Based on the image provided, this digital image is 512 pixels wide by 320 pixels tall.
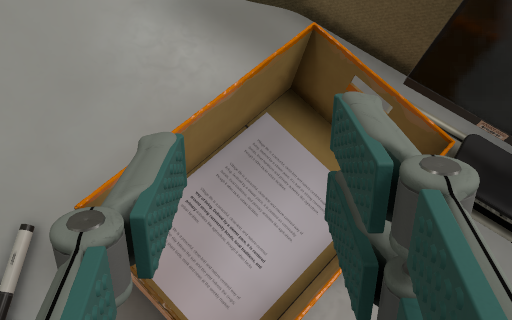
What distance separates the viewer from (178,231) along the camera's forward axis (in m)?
0.627

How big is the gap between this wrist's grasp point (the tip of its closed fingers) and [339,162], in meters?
0.025

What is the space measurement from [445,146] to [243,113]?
0.906ft

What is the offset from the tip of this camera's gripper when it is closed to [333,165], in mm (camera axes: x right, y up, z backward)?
(119, -1, -573)

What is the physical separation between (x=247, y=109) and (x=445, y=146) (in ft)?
0.893

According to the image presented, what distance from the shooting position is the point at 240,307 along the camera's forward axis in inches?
23.53

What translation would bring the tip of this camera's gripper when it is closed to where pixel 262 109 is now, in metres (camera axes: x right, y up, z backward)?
(0.010, 0.087, -0.590)

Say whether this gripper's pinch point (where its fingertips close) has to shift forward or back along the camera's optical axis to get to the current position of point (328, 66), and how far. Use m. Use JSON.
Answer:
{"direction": "forward", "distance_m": 0.517}

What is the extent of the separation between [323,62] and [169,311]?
1.303 feet

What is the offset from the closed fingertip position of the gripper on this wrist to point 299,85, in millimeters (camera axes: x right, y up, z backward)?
(69, 127, -598)

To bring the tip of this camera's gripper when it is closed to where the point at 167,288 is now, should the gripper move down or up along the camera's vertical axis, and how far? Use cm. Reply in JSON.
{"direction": "down", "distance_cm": 16.0}

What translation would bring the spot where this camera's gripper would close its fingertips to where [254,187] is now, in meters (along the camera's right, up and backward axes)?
(-0.003, -0.033, -0.539)

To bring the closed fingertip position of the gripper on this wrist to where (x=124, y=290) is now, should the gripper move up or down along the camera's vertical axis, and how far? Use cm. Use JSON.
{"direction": "down", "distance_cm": 2.1}

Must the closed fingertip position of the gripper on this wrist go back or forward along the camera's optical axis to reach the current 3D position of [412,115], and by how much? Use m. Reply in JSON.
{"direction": "forward", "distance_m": 0.458}

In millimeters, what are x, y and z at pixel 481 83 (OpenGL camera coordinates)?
(304, 103, -614)

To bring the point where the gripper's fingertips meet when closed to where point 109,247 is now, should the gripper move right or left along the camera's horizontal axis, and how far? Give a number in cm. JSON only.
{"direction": "left", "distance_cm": 3.0}

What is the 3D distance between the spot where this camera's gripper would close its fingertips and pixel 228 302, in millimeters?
503

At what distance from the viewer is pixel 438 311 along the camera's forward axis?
0.068 metres

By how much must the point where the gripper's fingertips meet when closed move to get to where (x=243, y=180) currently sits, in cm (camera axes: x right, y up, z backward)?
(-1.9, -2.3, -54.1)

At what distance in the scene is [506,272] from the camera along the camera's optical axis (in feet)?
2.217
